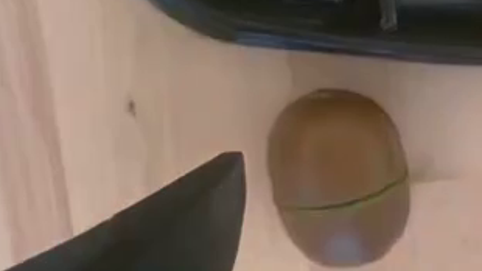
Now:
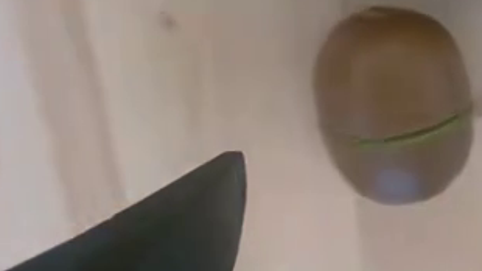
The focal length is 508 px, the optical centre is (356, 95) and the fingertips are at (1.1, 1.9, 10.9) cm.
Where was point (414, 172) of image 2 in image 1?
[360, 236]
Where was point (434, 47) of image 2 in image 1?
[374, 123]
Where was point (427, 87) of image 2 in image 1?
[369, 158]
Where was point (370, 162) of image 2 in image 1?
[320, 229]
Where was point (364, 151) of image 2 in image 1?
[314, 219]
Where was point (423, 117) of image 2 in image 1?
[367, 184]
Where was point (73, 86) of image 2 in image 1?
[37, 168]
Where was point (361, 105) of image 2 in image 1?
[310, 175]
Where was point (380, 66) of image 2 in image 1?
[327, 140]
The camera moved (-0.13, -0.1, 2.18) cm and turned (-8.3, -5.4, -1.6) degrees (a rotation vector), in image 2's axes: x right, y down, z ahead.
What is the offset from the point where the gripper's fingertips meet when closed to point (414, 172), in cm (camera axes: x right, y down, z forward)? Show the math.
Match in image 1: (360, 236)
Lens distortion: small
With the camera's turn undone = (360, 236) rotated by (8.3, 5.4, 1.6) degrees = (404, 160)
Parallax in y = 160 - 172 = -12 px
Pixels from centre = 160 - 95 = 65 px
Depth = (focal length * move down - pixels from centre * move ahead) / parallax = (508 * (-0.1) - 65 * 2.18) / (-12) = (-50.8 - 141.7) / (-12) = -192.5 / (-12) = 16.0 cm
Right of the camera = (x - centre x) * depth / focal length = (414 - 356) * 16.0 / 508 = 1.8 cm
Down from the camera = (y - centre y) * depth / focal length = (172 - 95) * 16.0 / 508 = 2.4 cm
Offset = (right, down, depth) - fingertips = (1.8, 2.4, 16.0) - (1.1, 1.9, 10.9) = (0.7, 0.5, 5.1) cm
Between the fingers? no
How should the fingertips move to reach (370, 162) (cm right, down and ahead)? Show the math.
Match in image 1: (320, 229)
Lens distortion: small
With the camera's turn undone = (320, 229) rotated by (8.3, 5.4, 1.6) degrees = (366, 152)
Parallax in y = 152 - 162 = -10 px
Pixels from centre = 152 - 95 = 57 px
Depth = (focal length * move down - pixels from centre * move ahead) / parallax = (508 * (-0.1) - 57 * 2.18) / (-10) = (-50.8 - 124.26) / (-10) = -175.06 / (-10) = 17.5 cm
Right of the camera = (x - centre x) * depth / focal length = (370 - 356) * 17.5 / 508 = 0.5 cm
Down from the camera = (y - centre y) * depth / focal length = (162 - 95) * 17.5 / 508 = 2.3 cm
Offset = (right, down, depth) - fingertips = (0.5, 2.3, 17.5) - (1.1, 1.9, 10.9) = (-0.6, 0.4, 6.6) cm
Between the fingers? no
